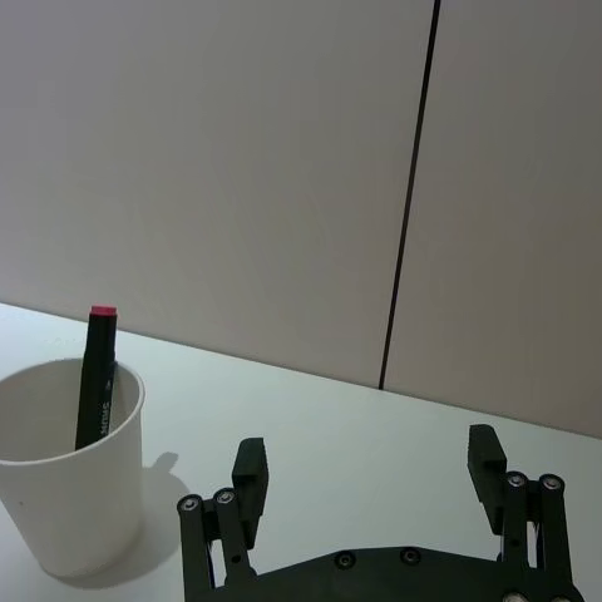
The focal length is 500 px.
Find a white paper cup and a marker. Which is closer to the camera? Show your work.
White paper cup: pixel (73, 502), depth ≈ 26.2 cm
Marker: pixel (100, 339), depth ≈ 30.1 cm
Compare the depths: 26.2 < 30.1
Closer: white paper cup
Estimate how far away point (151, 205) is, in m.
0.465
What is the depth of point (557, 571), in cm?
13.0
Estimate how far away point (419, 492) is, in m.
0.396
